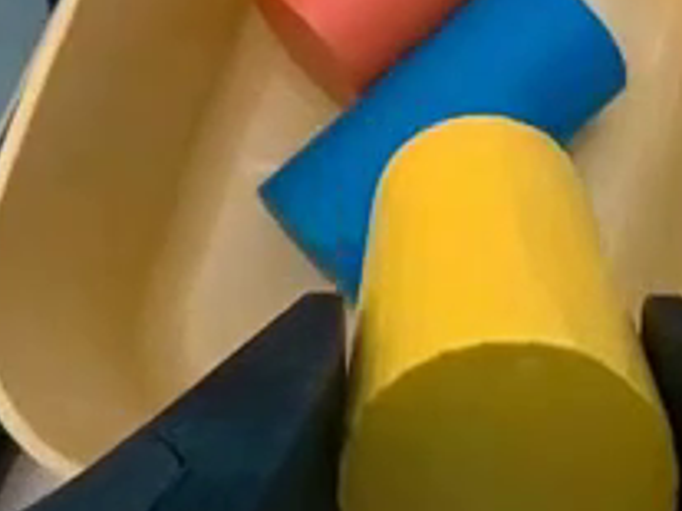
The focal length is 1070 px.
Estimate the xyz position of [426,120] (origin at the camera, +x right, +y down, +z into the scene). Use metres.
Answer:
(0.014, -0.021, 0.166)

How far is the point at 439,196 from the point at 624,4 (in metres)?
0.104

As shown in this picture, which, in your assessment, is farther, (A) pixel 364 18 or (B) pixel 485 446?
(A) pixel 364 18

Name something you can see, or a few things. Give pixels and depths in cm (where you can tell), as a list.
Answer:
- yellow cylinder (495, 377): 8.6 cm
- blue cylinder (436, 107)

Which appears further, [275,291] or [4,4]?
[4,4]

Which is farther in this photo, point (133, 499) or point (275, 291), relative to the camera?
point (275, 291)

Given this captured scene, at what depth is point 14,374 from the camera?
0.137 meters

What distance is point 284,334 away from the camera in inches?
3.79

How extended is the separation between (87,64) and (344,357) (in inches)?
2.95

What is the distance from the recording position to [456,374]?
8.6cm

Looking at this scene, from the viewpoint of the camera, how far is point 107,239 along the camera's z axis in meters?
0.166

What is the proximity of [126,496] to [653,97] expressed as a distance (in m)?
0.150

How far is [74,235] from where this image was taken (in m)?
0.156

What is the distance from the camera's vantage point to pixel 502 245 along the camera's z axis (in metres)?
0.099

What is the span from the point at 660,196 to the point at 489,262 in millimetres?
101

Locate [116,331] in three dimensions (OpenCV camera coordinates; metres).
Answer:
(-0.035, 0.012, 0.169)

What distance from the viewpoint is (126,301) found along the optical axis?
17.5 cm

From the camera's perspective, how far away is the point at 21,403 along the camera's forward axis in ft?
0.442
